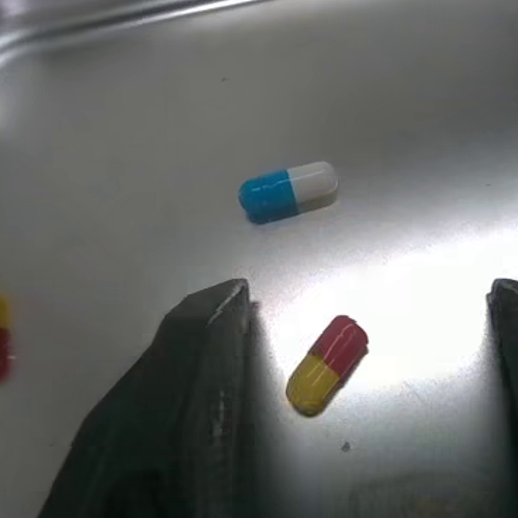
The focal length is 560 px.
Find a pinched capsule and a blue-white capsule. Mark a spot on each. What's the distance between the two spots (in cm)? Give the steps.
Pinched capsule: pixel (339, 348), depth ≈ 10.0 cm
Blue-white capsule: pixel (276, 194), depth ≈ 11.0 cm
Offset across the image ≈ 3.1 cm
Depth offset = 11.0 - 10.0 = 1.0 cm
Distance = sqrt(offset across the image^2 + depth offset^2) = sqrt(3.1^2 + 1.0^2) = 3.3 cm
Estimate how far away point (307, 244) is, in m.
0.113
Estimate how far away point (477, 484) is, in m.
0.092
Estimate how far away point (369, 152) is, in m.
0.120
